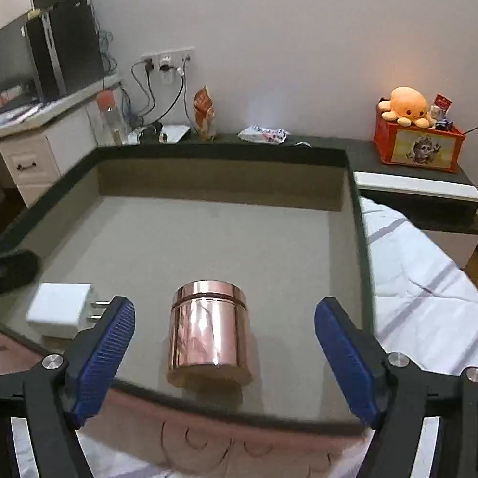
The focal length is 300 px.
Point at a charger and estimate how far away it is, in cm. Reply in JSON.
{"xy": [60, 305], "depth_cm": 18.4}
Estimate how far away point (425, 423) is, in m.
0.113
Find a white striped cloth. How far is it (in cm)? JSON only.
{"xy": [434, 305], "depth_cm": 17.3}
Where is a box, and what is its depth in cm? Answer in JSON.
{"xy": [228, 233], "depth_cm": 26.4}
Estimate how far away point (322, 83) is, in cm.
101.8
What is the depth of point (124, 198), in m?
0.327
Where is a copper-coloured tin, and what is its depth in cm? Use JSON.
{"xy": [208, 335], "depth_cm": 14.0}
